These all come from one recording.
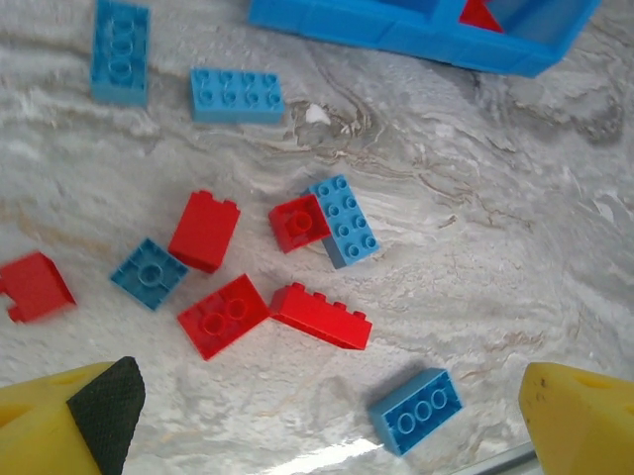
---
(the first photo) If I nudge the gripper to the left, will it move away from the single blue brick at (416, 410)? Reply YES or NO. YES
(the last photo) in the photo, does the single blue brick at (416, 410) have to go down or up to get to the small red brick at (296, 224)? up
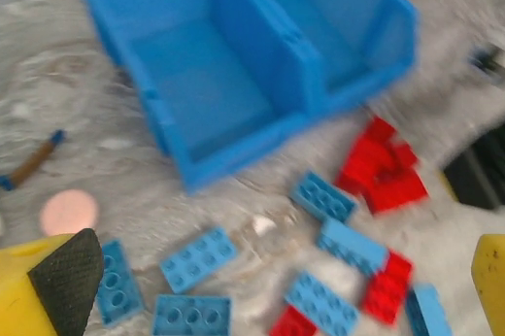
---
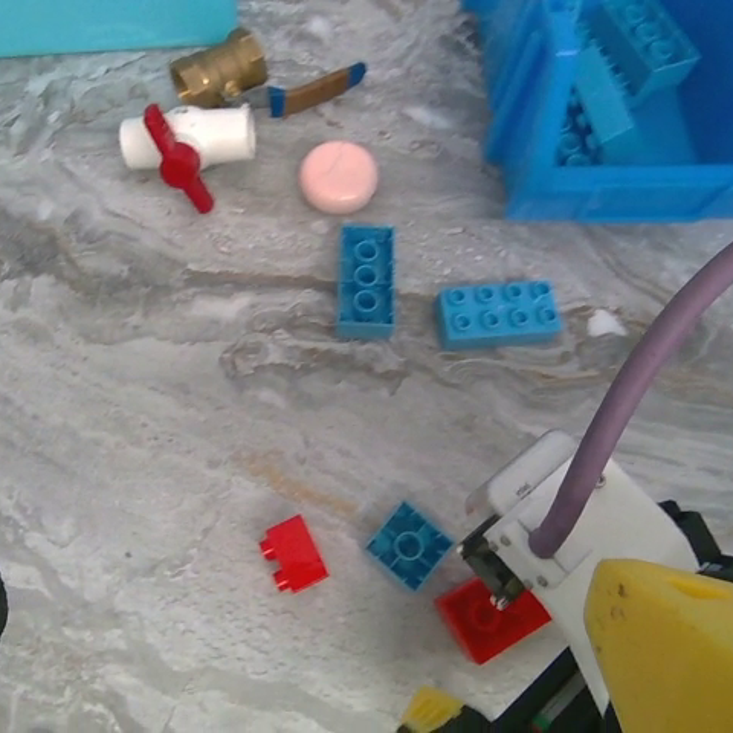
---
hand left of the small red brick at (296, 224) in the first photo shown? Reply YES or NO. NO
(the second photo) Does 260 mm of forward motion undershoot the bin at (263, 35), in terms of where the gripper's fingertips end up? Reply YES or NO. YES
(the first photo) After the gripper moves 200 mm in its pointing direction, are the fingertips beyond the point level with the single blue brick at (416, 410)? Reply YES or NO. YES
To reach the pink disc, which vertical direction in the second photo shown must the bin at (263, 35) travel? down
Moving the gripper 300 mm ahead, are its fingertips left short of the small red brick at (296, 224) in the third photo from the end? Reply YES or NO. NO
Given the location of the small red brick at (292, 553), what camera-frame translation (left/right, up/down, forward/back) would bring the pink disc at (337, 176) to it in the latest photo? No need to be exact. left by 30 mm, down by 204 mm, back by 86 mm
